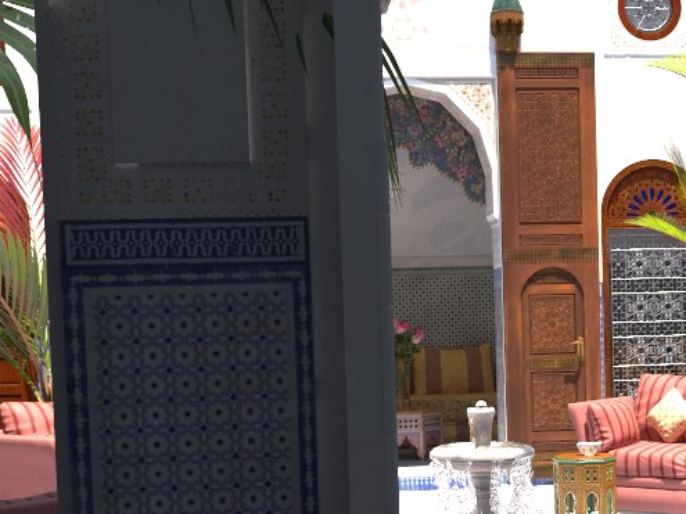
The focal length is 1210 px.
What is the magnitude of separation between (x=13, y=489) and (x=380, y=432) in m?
3.67

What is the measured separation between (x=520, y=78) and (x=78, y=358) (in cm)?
511

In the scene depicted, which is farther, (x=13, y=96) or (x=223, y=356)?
(x=13, y=96)

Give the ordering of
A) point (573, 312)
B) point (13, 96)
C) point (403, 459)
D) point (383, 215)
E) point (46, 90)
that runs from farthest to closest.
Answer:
point (403, 459), point (573, 312), point (13, 96), point (46, 90), point (383, 215)

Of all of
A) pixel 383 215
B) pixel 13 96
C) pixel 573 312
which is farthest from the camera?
pixel 573 312

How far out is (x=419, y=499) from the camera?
21.6 ft

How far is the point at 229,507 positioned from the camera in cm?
239

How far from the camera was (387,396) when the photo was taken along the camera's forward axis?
2125 millimetres

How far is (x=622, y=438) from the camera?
236 inches

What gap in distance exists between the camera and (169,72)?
2424mm

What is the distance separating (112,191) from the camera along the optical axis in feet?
7.92

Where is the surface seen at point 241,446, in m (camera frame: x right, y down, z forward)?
(-0.20, 0.37, 2.39)

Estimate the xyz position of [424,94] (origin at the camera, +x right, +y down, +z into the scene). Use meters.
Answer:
(0.49, -0.95, 7.30)

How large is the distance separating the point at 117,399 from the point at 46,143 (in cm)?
50

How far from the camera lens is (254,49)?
2.44 meters

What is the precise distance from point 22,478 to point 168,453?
3.17 m

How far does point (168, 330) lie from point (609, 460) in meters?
3.63

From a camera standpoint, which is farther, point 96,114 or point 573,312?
point 573,312

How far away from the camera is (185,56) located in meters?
2.43

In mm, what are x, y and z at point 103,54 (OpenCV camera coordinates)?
(-452, -379, 2427)

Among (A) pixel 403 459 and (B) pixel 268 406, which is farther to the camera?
(A) pixel 403 459

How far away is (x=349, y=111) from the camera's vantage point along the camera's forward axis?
216cm

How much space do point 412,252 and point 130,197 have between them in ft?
23.2
